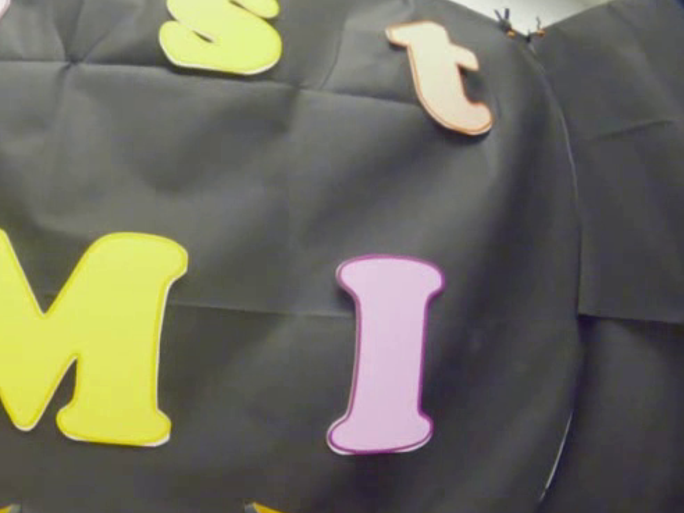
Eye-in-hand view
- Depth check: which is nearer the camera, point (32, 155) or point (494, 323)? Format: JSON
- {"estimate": "point (32, 155)"}
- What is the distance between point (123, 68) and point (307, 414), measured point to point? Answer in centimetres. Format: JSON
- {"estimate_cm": 60.9}
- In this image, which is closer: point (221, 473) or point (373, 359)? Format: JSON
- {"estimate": "point (221, 473)"}
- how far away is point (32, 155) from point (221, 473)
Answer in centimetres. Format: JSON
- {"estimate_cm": 54.7}
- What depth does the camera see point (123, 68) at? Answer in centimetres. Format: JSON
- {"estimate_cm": 54.5}
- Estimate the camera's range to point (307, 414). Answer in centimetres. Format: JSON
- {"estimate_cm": 55.2}
